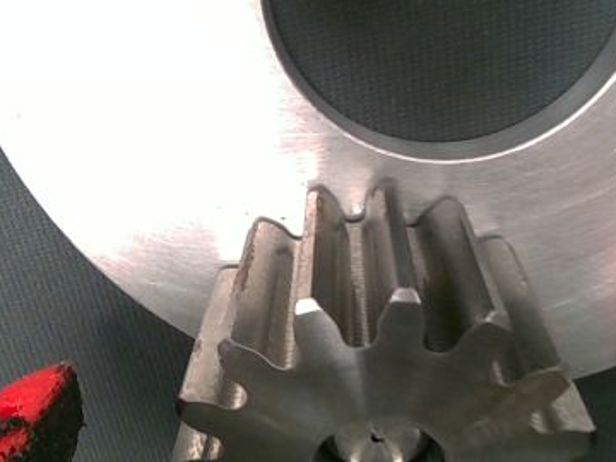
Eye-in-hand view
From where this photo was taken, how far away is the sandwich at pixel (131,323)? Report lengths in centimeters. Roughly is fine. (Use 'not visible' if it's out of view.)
not visible
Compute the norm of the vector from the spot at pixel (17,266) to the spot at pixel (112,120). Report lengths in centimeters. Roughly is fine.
4 centimetres
